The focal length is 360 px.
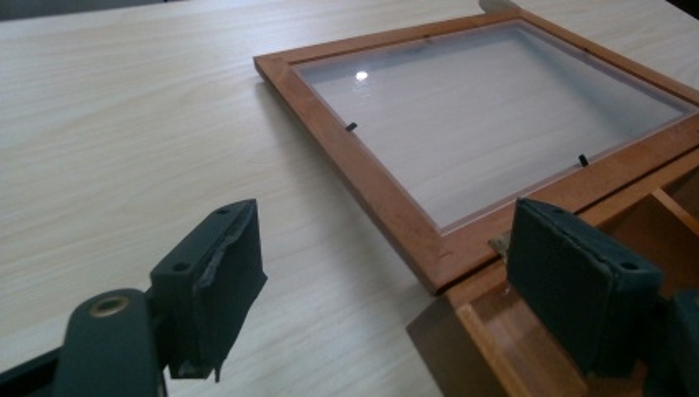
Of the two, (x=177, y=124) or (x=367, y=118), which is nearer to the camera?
(x=177, y=124)

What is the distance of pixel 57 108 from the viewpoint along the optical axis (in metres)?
0.211

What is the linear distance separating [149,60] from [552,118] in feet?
0.985

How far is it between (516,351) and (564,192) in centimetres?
7.9

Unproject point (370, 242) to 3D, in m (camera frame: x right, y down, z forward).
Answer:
(0.012, 0.024, 0.193)

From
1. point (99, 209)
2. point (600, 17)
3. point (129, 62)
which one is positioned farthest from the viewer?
point (600, 17)

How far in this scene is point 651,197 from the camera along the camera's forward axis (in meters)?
0.173

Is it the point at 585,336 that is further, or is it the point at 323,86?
the point at 323,86

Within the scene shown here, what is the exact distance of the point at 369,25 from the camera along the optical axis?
12.16 inches

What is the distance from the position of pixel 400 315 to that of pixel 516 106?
0.196 meters

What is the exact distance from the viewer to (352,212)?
20.2 cm

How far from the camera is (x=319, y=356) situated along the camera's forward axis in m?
0.157

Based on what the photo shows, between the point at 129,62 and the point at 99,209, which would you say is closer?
the point at 99,209

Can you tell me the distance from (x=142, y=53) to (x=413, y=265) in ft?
0.782

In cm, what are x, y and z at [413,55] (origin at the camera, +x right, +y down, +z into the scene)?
(5.3, -11.8, 29.5)

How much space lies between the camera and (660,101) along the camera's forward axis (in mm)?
254

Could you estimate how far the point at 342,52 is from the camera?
10.56 inches

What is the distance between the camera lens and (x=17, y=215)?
17.1 centimetres

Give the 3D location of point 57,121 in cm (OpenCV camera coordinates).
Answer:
(-17.0, -4.5, 20.5)

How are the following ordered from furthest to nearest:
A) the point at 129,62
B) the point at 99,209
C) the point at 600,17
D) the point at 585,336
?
the point at 600,17
the point at 129,62
the point at 99,209
the point at 585,336

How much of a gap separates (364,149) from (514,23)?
0.874 ft

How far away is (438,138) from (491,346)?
0.156 m

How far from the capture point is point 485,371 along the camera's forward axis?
0.390ft
